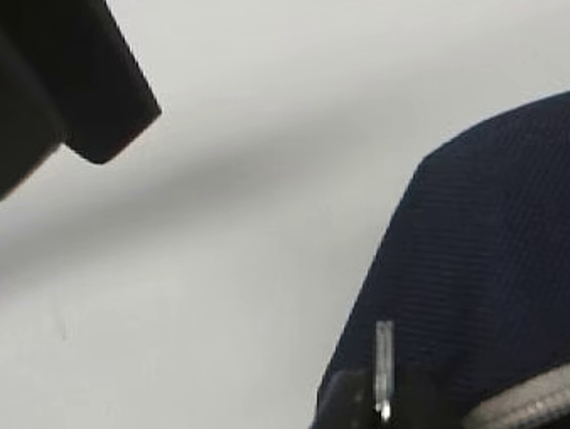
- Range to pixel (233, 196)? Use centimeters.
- 50.9 centimeters.
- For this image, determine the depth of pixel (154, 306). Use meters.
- 0.461 meters.
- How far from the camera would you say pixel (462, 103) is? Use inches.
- 20.8 inches.
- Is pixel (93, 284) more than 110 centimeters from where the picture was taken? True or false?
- False.
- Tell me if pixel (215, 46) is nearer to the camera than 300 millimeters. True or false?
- False.
